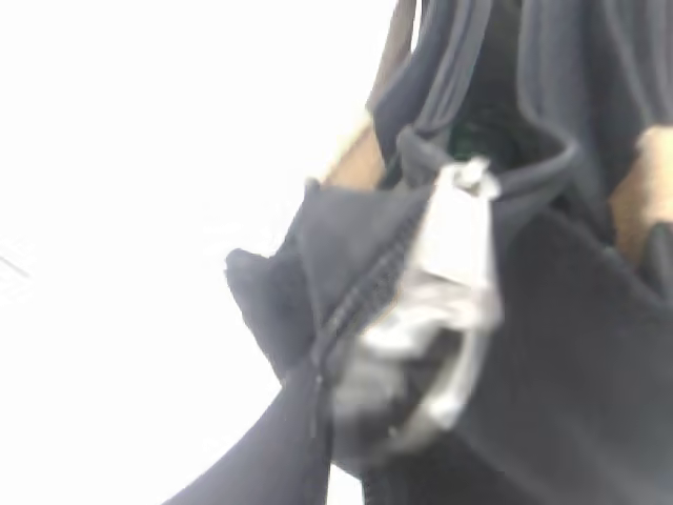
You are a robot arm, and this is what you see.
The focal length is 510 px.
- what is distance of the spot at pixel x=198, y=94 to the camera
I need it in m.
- approx. 0.363 m
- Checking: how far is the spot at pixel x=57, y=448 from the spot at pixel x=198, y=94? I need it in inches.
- approx. 9.2 in
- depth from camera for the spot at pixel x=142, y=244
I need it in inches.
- approx. 12.3 in
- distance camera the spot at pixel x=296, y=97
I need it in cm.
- approx. 34.8 cm
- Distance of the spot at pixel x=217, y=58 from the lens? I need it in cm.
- approx. 37.6 cm
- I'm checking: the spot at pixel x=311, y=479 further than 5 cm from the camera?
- yes
